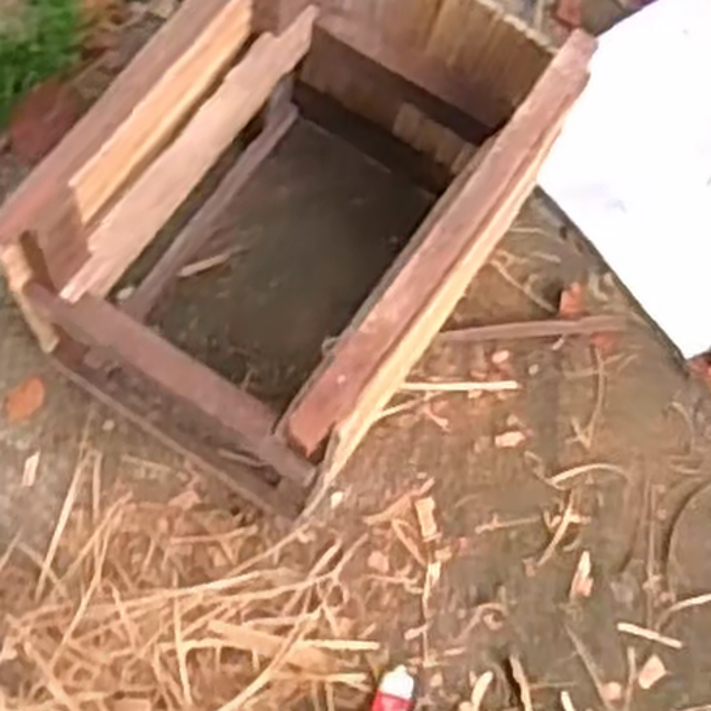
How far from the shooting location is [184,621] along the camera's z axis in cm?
132.8

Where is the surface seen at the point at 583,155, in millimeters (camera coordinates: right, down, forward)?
(309, -273, 1581)

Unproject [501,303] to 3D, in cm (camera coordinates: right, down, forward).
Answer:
(19.1, -6.9, 152.8)

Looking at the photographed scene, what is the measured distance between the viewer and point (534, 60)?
1207 mm

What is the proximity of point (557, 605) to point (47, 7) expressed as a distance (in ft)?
3.449

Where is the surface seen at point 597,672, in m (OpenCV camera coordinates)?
(0.289, 0.383, 1.383)

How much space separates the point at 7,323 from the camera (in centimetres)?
142.8

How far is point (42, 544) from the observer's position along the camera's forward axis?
1360mm

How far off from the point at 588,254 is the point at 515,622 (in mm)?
505

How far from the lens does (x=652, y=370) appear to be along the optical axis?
151.6 cm

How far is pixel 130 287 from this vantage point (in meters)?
1.422

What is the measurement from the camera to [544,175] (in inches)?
61.89

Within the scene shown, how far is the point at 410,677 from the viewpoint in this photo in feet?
4.449

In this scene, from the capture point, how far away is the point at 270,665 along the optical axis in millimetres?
1331
